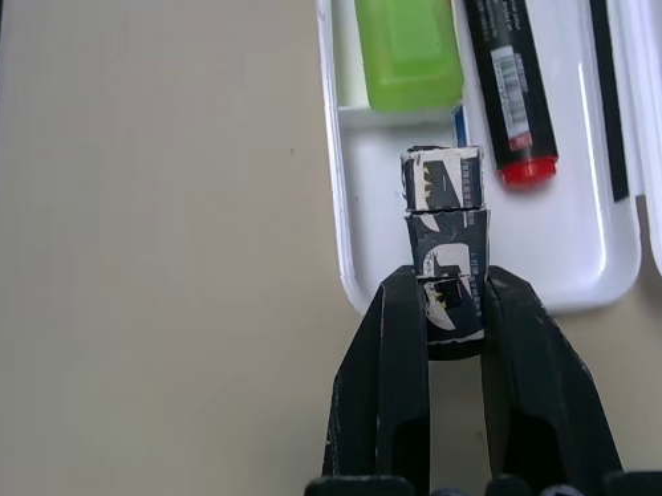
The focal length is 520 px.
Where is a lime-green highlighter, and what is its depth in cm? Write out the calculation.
Pixel: (407, 36)
Edges: (359, 26), (451, 14)
Apparent size = √((451 − 359)² + (26 − 14)²) = 93 px
Physical size ≈ 2.5 cm
Distance = focal length × physical size ÷ apparent size = 520 × 2.5 ÷ 93 = 14.0 cm
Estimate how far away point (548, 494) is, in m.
0.062
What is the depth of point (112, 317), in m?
0.146
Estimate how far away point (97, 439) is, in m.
0.143
